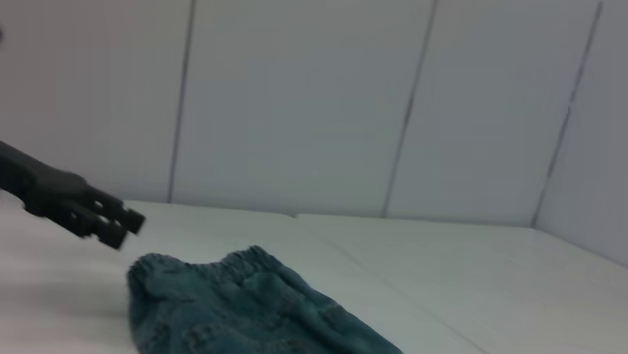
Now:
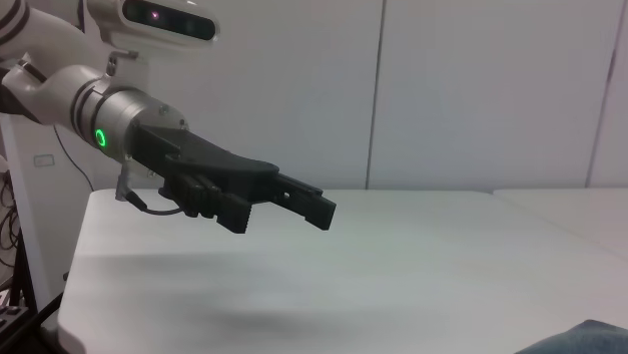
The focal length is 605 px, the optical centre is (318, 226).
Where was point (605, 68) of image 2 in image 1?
[405, 110]
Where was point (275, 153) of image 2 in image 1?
[66, 155]
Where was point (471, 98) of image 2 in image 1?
[280, 122]
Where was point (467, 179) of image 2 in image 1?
[273, 199]
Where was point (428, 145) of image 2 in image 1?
[235, 163]
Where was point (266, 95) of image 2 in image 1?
[58, 91]
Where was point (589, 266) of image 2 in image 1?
[364, 297]
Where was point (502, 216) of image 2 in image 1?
[298, 240]
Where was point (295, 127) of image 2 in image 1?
[91, 129]
